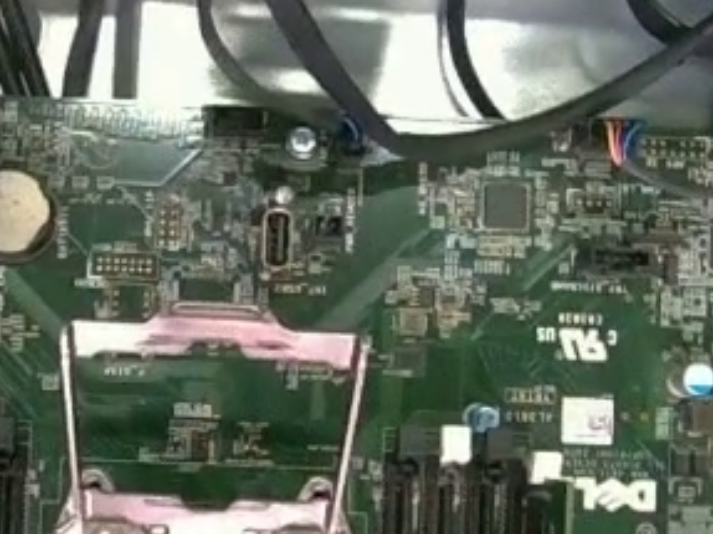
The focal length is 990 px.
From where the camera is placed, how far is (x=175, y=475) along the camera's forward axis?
0.236m

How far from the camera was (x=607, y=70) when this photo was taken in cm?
28.3

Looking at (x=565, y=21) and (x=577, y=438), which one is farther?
(x=565, y=21)

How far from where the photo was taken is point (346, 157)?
25.4 cm

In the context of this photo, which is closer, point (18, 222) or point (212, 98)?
point (18, 222)

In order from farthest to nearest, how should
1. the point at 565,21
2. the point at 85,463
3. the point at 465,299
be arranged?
the point at 565,21, the point at 465,299, the point at 85,463

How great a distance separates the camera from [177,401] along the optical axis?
0.785 feet

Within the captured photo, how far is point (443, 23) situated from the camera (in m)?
0.279

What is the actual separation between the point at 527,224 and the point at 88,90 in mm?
120

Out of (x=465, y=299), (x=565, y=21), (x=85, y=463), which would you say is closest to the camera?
(x=85, y=463)

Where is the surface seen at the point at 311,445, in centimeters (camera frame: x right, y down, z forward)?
(-1.1, 4.5, 24.2)

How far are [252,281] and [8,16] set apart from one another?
95mm

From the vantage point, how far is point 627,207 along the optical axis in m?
0.263

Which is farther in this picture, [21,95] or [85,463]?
[21,95]

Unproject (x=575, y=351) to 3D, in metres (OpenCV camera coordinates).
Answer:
(0.055, 0.022, 0.255)

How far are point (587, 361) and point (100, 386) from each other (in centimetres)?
12.3

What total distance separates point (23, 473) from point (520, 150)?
0.149m

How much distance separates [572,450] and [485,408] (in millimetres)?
25

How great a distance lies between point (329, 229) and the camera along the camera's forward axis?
0.245m

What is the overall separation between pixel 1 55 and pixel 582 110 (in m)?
0.148

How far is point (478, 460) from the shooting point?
0.235 meters

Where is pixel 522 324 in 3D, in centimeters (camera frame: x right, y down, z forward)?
(4.1, 1.5, 25.5)

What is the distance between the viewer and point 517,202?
0.259 m
